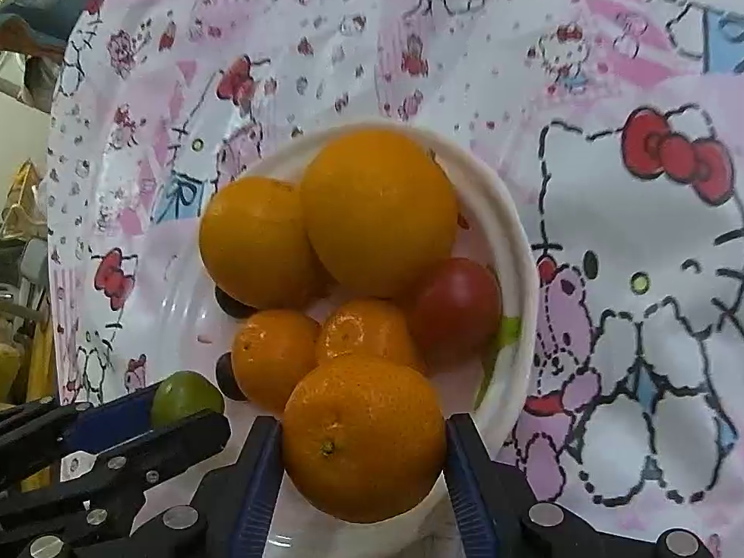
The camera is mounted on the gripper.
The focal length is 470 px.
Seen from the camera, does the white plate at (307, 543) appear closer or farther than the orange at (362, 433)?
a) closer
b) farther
b

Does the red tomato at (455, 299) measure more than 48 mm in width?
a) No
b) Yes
a

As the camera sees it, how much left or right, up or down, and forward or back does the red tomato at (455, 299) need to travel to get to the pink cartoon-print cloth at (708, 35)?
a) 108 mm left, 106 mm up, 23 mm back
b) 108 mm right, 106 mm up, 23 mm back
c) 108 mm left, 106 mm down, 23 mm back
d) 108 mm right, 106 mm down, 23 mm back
b

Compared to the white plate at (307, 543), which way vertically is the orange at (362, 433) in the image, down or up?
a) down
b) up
b

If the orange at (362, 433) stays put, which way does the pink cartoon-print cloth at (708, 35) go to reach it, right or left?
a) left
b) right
a

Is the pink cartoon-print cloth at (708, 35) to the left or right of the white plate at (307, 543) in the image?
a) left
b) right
b

